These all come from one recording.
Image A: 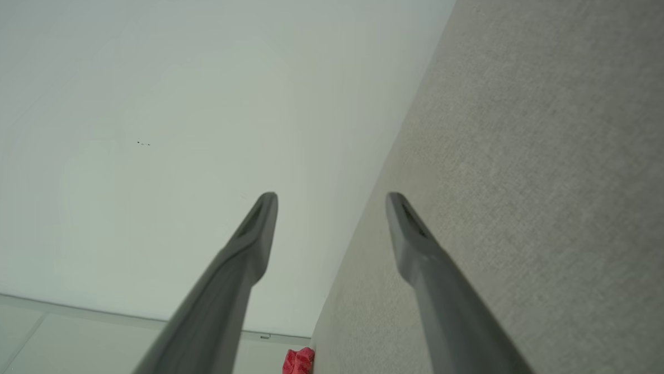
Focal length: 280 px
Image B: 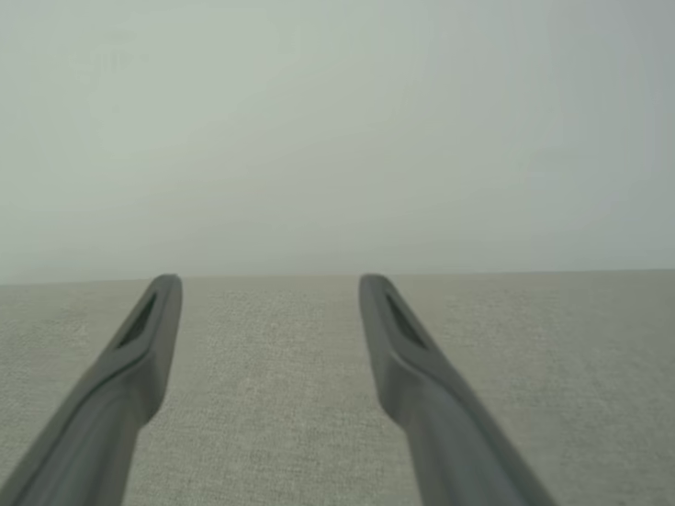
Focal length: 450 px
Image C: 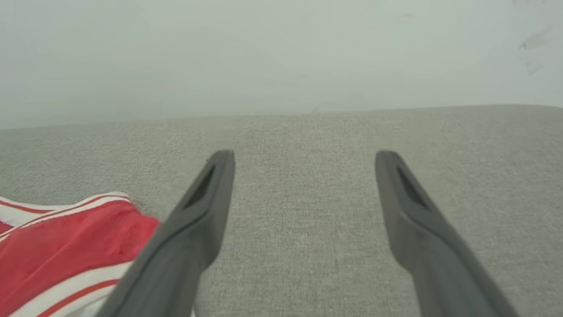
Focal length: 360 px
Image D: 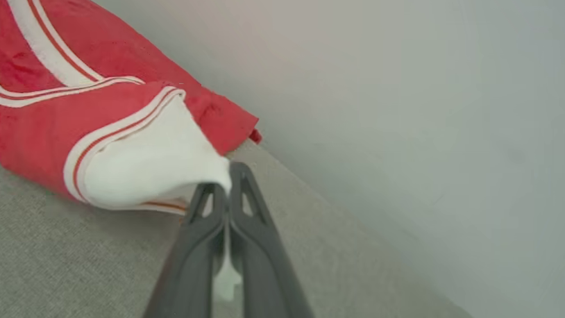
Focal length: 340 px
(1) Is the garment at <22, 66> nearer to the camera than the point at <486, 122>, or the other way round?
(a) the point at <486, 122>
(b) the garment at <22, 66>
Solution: (b)
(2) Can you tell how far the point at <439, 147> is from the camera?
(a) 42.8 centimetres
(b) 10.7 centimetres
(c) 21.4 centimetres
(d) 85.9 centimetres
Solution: (a)
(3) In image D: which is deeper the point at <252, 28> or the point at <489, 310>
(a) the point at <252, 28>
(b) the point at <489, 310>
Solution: (b)
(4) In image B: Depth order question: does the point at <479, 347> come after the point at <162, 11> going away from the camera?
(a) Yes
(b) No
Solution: (b)
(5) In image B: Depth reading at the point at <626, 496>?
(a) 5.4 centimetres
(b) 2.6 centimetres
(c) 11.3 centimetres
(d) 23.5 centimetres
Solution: (d)
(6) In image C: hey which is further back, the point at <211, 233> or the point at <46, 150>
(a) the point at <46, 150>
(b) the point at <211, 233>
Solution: (a)
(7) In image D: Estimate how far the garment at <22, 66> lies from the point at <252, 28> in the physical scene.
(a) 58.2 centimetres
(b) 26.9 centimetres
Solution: (b)
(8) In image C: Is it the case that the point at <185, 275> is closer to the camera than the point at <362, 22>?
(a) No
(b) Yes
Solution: (b)
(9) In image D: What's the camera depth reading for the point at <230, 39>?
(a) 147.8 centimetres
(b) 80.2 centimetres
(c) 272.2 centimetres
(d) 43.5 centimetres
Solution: (d)
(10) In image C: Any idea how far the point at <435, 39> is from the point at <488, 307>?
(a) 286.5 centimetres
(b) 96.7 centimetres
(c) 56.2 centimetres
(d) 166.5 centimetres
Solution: (c)
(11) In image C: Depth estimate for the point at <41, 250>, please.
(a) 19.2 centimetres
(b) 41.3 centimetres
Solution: (a)
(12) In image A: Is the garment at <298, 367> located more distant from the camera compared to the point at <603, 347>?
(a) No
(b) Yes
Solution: (b)
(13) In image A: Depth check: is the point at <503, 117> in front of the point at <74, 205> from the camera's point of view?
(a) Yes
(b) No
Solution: (a)
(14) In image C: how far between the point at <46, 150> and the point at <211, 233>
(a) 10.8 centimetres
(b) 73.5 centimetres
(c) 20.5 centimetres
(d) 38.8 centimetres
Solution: (d)
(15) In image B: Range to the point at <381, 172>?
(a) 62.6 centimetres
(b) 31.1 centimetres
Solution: (a)
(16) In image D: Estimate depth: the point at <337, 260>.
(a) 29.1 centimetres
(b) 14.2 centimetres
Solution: (a)
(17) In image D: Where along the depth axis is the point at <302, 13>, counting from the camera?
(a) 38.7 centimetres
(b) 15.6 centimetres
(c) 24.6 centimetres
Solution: (a)
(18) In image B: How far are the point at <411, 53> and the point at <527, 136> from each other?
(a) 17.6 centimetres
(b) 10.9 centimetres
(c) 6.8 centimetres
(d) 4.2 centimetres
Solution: (a)
